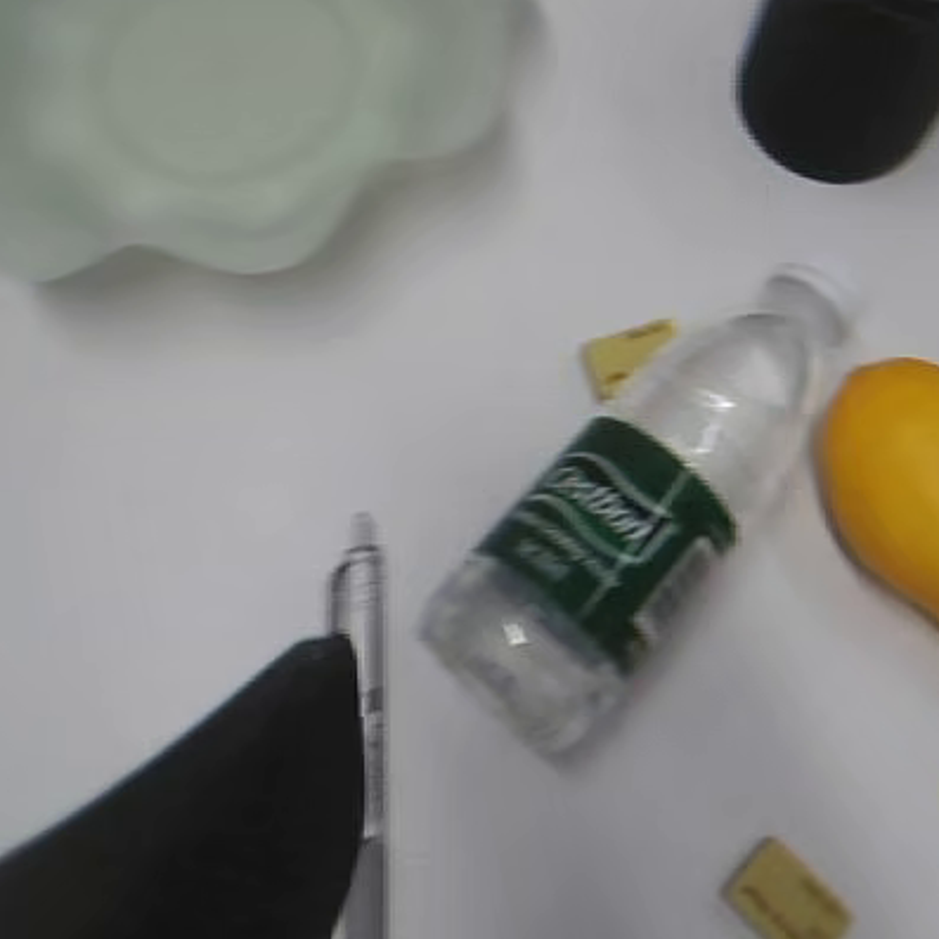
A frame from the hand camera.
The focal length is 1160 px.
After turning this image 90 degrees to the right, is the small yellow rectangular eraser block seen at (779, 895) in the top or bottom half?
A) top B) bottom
B
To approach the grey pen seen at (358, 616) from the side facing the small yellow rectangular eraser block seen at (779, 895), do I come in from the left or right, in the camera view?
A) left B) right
B
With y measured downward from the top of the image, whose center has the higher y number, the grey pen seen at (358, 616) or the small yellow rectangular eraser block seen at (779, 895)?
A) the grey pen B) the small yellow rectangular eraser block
B
